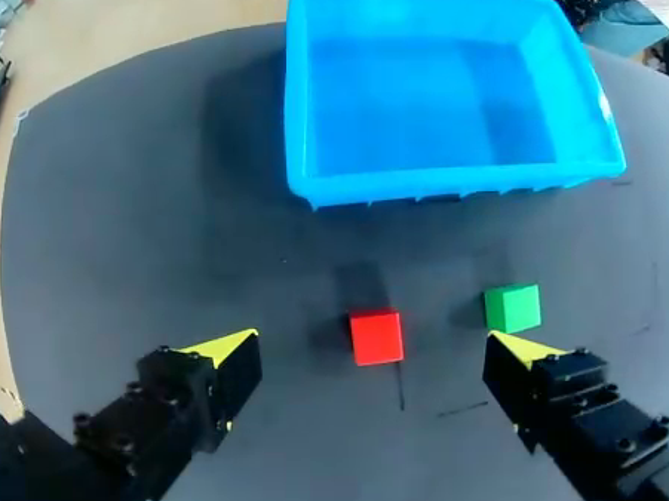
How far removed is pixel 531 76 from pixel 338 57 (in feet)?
0.593

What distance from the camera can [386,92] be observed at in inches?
8.52

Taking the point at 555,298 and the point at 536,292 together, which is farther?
the point at 555,298

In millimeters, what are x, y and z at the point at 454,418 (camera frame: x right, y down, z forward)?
(87, 132, 202)

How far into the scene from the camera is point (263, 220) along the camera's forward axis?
0.220 metres

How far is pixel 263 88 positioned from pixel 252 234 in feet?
0.398

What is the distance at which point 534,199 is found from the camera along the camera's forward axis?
211 mm

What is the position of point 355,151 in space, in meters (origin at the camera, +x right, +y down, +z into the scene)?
(0.014, -0.070, 0.215)

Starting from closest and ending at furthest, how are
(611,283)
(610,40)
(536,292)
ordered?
(536,292) → (611,283) → (610,40)

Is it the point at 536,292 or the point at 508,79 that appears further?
the point at 508,79

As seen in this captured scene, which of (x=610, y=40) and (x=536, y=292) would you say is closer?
(x=536, y=292)

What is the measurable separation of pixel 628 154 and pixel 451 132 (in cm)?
22.3

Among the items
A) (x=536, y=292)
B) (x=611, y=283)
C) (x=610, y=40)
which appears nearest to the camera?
(x=536, y=292)

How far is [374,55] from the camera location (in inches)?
8.53

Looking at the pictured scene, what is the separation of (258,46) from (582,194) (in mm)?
323

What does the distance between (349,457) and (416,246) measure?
0.171 meters

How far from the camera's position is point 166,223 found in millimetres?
223

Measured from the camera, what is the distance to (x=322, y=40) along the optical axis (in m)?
0.214

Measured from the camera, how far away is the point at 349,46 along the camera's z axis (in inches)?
8.51

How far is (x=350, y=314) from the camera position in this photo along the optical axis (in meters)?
0.206

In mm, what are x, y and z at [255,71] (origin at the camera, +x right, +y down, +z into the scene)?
(-72, -150, 230)

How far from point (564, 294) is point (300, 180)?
0.733 feet

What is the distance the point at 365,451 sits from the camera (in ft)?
0.667
